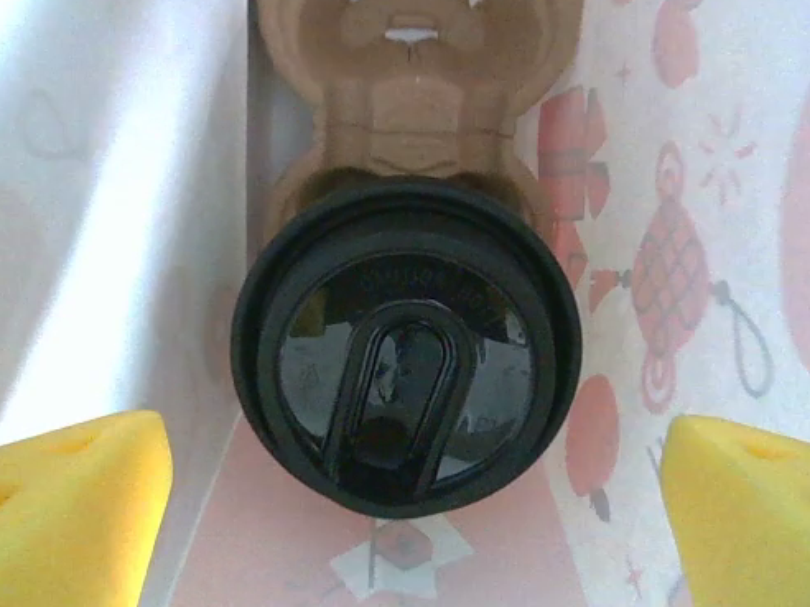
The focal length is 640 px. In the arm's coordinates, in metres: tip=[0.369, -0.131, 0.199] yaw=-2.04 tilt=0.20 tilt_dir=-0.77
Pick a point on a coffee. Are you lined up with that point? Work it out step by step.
Coffee: at (405, 369)
Where the gripper would land: (401, 303)
Offset right in the image: about 0.001 m
Offset up in the image: about -0.017 m
Image right, in the arm's axes = (cos(yaw), sin(yaw)) = (cos(-2.04), sin(-2.04)) = (-0.452, -0.892)
Image up, in the arm's axes = (-sin(yaw), cos(yaw)) = (0.892, -0.452)
Move = offset right * image right + offset up * image up = 0.001 * (-0.452, -0.892) + (-0.017) * (0.892, -0.452) = (-0.016, 0.007) m
Target = tip + move = (0.369, -0.131) + (-0.016, 0.007) = (0.353, -0.124) m
Length of the move = sqrt((-0.016)^2 + 0.007^2) = 0.017 m
Lined up (within 0.02 m)? 0.017 < 0.02, so yes
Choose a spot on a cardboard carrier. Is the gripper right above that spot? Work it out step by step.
Cardboard carrier: at (422, 0)
Where the gripper would land: (401, 303)
Offset right in the image: about 0.013 m
Offset up in the image: about 0.068 m
Image right, in the arm's axes = (cos(yaw), sin(yaw)) = (cos(-2.04), sin(-2.04)) = (-0.452, -0.892)
Image up, in the arm's axes = (-sin(yaw), cos(yaw)) = (0.892, -0.452)
Move = offset right * image right + offset up * image up = 0.013 * (-0.452, -0.892) + 0.068 * (0.892, -0.452) = (0.055, -0.042) m
Target = tip + move = (0.369, -0.131) + (0.055, -0.042) = (0.424, -0.173) m
Length of the move = sqrt(0.055^2 + (-0.042)^2) = 0.069 m
Lined up (within 0.02 m)? 0.069 >= 0.02, so no
